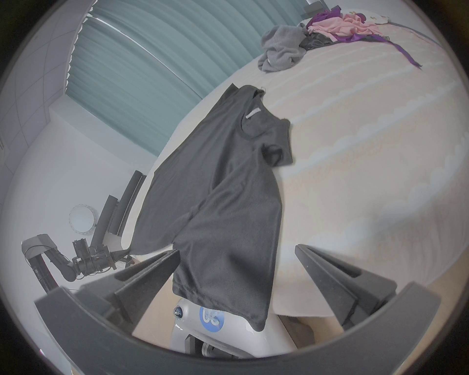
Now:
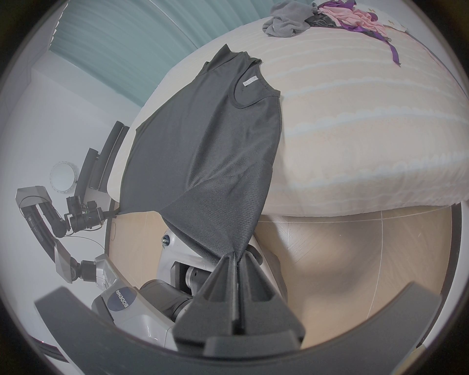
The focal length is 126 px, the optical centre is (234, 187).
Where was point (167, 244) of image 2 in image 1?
[180, 316]
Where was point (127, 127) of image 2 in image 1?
[145, 176]
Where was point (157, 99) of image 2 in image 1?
[165, 155]
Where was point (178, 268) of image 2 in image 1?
[193, 340]
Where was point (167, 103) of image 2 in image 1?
[171, 163]
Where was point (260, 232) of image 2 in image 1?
hidden
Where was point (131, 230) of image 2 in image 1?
hidden
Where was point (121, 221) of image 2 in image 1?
hidden
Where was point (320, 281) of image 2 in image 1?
out of view
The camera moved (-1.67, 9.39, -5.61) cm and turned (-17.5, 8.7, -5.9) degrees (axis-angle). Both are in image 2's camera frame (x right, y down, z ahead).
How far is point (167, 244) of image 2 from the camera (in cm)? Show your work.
In image 1: (180, 316)
Lens distortion: too large to triangulate
Depth by eye ≈ 41.3 cm
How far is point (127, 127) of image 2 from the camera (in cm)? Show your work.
In image 1: (145, 176)
Lens distortion: too large to triangulate
Depth by eye ≈ 175.5 cm
